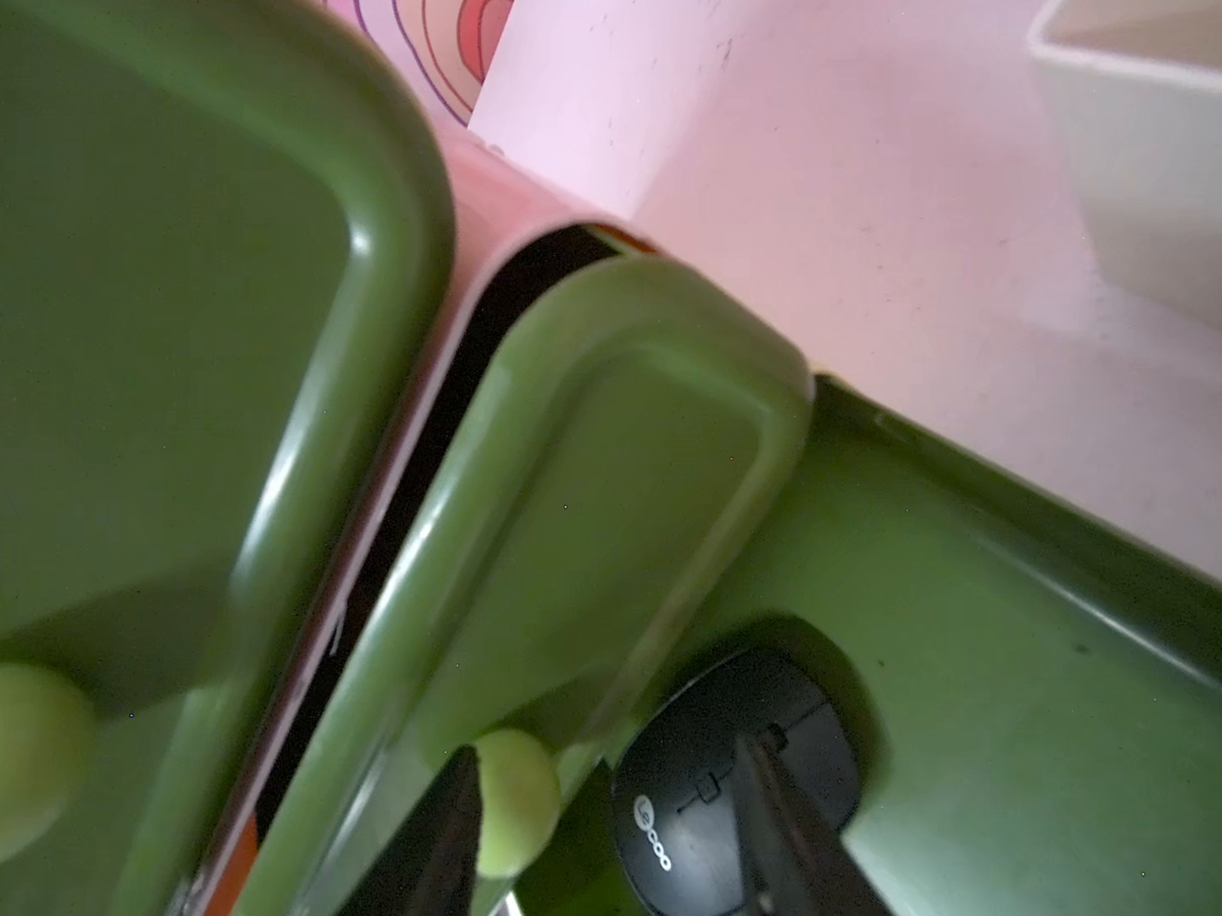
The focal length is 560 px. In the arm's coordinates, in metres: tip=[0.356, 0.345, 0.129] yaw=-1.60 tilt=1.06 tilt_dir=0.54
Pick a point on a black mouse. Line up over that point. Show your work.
Black mouse: at (673, 829)
Going straight down, the gripper lands at: (836, 742)
Gap right in the image ≈ -0.050 m
Gap up in the image ≈ -0.025 m
Image right, in the arm's axes = (cos(yaw), sin(yaw)) = (cos(-1.60), sin(-1.60)) = (-0.029, -1.000)
Image up, in the arm's axes = (-sin(yaw), cos(yaw)) = (1.000, -0.029)
Move = gap right × image right + gap up × image up = -0.050 × (-0.029, -1.000) + (-0.025) × (1.000, -0.029) = (-0.024, 0.051) m
Target = tip + move = (0.356, 0.345) + (-0.024, 0.051) = (0.332, 0.396) m
Distance to move = √((-0.024)² + 0.051²) = 0.056 m
Lined up before the move (within 0.02 m)? 0.056 ≥ 0.02, so no
